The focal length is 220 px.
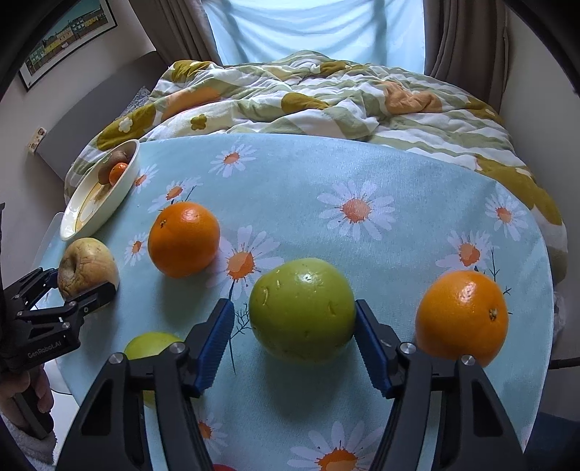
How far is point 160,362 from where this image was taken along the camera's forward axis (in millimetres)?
63

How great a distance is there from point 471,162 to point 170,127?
899 millimetres

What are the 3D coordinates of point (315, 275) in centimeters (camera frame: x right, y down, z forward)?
(1.1, 1.2, 9.8)

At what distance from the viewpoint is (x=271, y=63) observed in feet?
2.748

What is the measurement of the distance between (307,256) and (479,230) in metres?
0.148

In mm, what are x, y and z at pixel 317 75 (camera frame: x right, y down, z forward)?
(118, -748, 747)

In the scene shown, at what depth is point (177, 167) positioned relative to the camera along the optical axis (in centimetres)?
24.6

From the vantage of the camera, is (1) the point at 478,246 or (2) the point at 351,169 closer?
(1) the point at 478,246

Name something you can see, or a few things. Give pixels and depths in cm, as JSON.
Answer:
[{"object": "rumpled quilt", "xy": [326, 95], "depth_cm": 62.3}, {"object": "green apple", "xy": [302, 310], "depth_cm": 9.0}]

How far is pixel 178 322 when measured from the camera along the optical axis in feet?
0.482

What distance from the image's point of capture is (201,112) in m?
0.627

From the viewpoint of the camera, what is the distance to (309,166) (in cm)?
19.8

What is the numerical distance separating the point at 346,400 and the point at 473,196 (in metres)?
0.199

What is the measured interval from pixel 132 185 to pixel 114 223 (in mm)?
67

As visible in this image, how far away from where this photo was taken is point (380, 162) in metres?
0.186

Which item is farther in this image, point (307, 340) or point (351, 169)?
point (351, 169)

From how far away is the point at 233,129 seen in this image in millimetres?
583

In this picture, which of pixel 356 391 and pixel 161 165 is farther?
pixel 161 165
